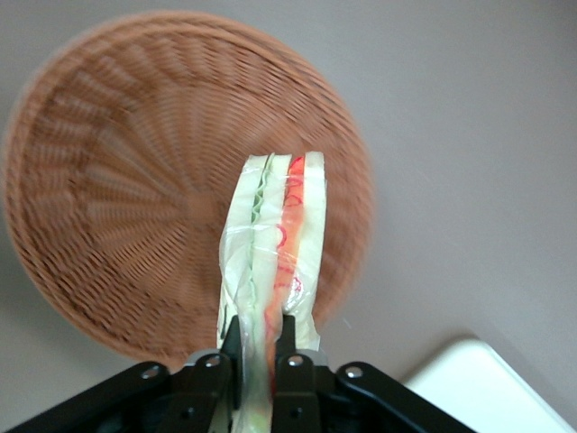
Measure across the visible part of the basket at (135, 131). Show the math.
Physical size ≈ 28.3 cm
Edge pixels: (11, 235), (356, 130)
Apparent size = √((356 - 11)² + (235 - 130)²) = 361 px
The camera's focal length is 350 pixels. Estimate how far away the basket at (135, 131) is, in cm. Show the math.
Distance = focal length · physical size / apparent size = 350 · 28.3 / 361 = 27.4 cm
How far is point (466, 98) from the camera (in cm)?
31.5
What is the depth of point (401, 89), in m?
0.311
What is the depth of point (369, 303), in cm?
36.8
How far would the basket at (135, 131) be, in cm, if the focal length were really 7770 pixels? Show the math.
Distance = focal length · physical size / apparent size = 7770 · 28.3 / 361 = 609.1 cm
